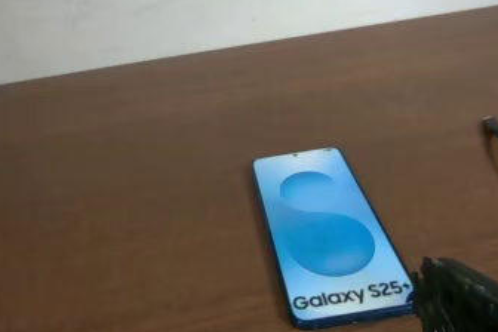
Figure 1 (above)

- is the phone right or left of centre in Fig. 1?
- Right.
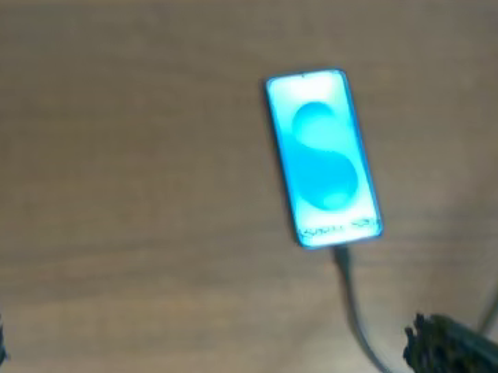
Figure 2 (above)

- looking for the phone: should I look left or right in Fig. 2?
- Right.
